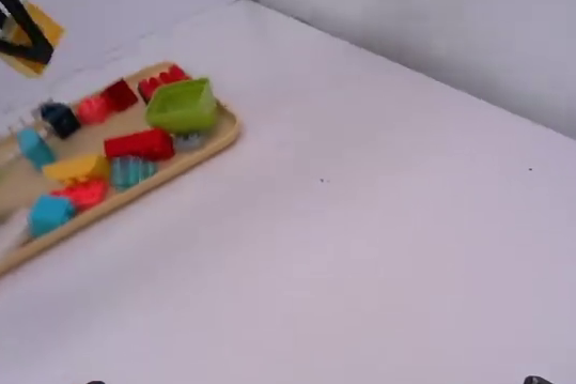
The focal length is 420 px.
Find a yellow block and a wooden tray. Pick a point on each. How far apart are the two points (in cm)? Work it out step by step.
Yellow block: at (82, 168), depth ≈ 43.1 cm
Wooden tray: at (24, 184), depth ≈ 49.0 cm
Gap across the image ≈ 10.3 cm
Depth gap = 49.0 - 43.1 = 5.9 cm
Distance = sqrt(gap across the image^2 + depth gap^2) = sqrt(10.3^2 + 5.9^2) = 11.9 cm
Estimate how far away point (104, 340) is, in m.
0.318
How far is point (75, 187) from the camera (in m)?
0.436
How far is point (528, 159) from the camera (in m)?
0.348
